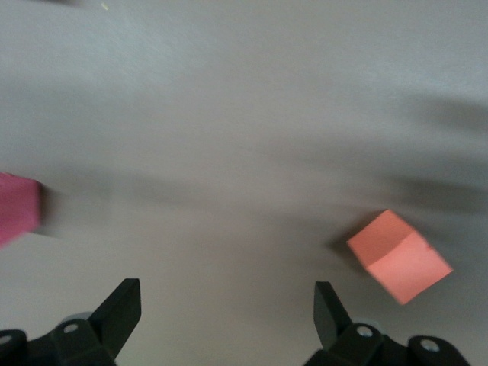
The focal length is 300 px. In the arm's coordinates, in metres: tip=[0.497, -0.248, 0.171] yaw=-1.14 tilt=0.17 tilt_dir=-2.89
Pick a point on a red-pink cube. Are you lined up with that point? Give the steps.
Red-pink cube: pixel (19, 192)
Going straight down, the gripper lands at: (241, 202)
Offset right in the picture ≈ -0.238 m
Offset up in the picture ≈ 0.021 m
Picture right, in the arm's axes = (cos(yaw), sin(yaw)) = (cos(-1.14), sin(-1.14)) = (0.418, -0.909)
Picture up, in the arm's axes = (-sin(yaw), cos(yaw)) = (0.909, 0.418)
Move = offset right × picture right + offset up × picture up = -0.238 × (0.418, -0.909) + 0.021 × (0.909, 0.418) = (-0.080, 0.225) m
Target = tip + move = (0.497, -0.248) + (-0.080, 0.225) = (0.417, -0.023) m
Distance to move = √((-0.080)² + 0.225²) = 0.239 m
Lined up (within 0.02 m)? 0.239 ≥ 0.02, so no
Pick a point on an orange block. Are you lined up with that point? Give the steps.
Orange block: pixel (395, 255)
Going straight down, the gripper lands at: (241, 202)
Offset right in the picture ≈ 0.152 m
Offset up in the picture ≈ -0.039 m
Picture right, in the arm's axes = (cos(yaw), sin(yaw)) = (cos(-1.14), sin(-1.14)) = (0.418, -0.909)
Picture up, in the arm's axes = (-sin(yaw), cos(yaw)) = (0.909, 0.418)
Move = offset right × picture right + offset up × picture up = 0.152 × (0.418, -0.909) + (-0.039) × (0.909, 0.418) = (0.028, -0.154) m
Target = tip + move = (0.497, -0.248) + (0.028, -0.154) = (0.525, -0.402) m
Distance to move = √(0.028² + (-0.154)²) = 0.157 m
Lined up (within 0.02 m)? 0.157 ≥ 0.02, so no
